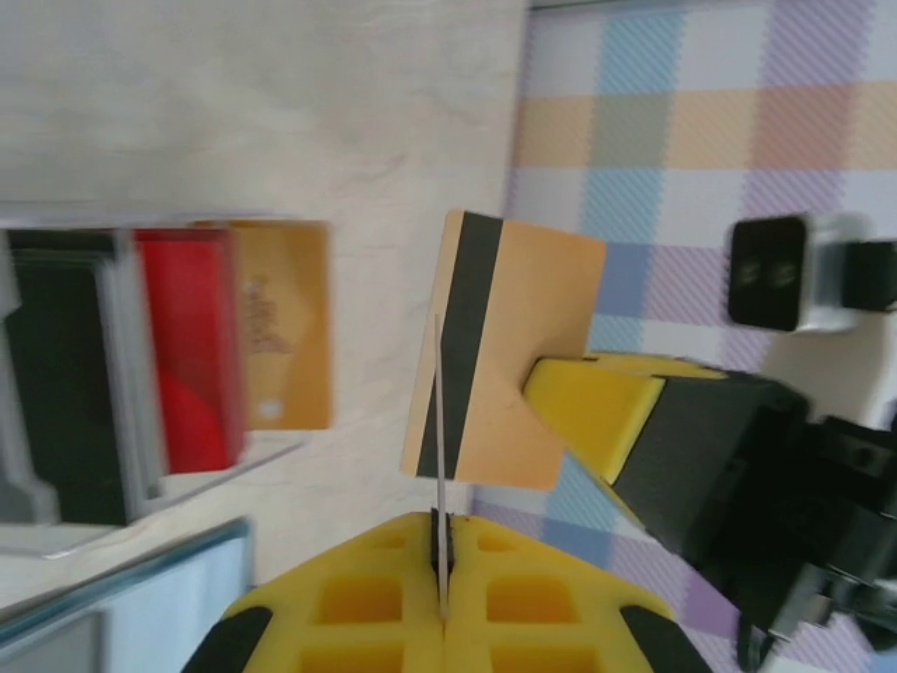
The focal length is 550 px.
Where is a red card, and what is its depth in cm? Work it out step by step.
Location: (188, 262)
Endpoints: (182, 230), (216, 469)
Apparent size = √((216 - 182)² + (469 - 230)²) = 241 px
Real size ≈ 8.7 cm
Depth = focal length · real size / apparent size = 550 · 8.7 / 241 = 19.9 cm
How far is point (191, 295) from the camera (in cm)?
18.6
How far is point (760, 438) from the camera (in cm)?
17.6
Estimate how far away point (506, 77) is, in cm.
59.4
